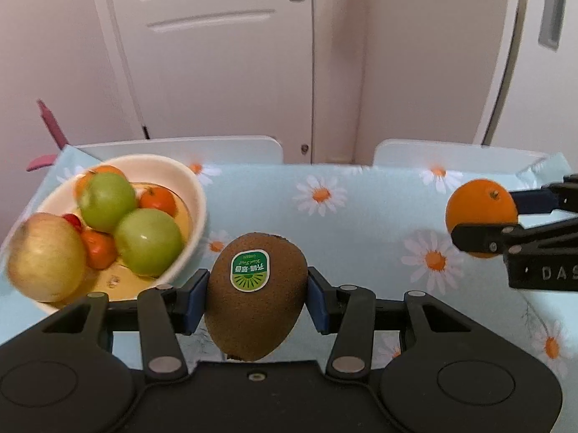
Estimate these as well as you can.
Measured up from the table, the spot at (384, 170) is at 0 cm.
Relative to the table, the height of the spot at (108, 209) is 6 cm.
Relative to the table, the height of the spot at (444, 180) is 0 cm.
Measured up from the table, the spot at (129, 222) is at 6 cm.
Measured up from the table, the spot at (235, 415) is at 16 cm.
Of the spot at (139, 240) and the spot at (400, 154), the spot at (139, 240) is higher.
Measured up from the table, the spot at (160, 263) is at 3 cm.
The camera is 22 cm above the table.
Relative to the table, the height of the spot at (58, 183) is 3 cm.
